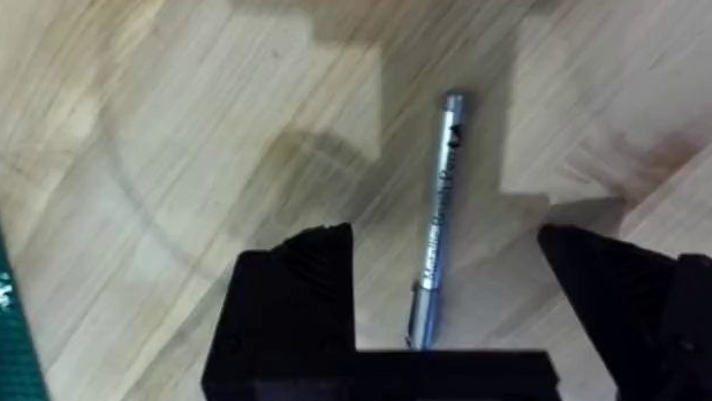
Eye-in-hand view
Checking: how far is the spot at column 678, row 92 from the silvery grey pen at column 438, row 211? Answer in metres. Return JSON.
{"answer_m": 0.116}

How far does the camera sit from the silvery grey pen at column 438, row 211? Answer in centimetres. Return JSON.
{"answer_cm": 20.3}

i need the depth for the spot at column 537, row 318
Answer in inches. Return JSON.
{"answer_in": 9.0}

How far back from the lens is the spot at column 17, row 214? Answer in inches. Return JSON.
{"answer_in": 8.5}

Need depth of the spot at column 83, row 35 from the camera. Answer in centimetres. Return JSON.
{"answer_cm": 18.4}

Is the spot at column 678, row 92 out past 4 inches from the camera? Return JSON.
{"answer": true}

